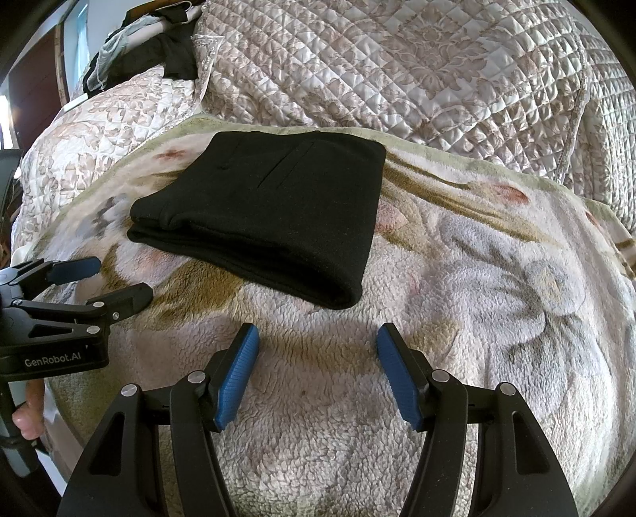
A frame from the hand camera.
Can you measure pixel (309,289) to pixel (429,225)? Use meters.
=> 0.119
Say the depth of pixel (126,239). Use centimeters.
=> 18.6
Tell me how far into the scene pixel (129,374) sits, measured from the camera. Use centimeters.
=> 9.5
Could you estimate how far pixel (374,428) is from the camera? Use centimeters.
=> 8.4
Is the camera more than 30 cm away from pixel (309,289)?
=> No.
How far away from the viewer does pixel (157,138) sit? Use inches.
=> 13.3
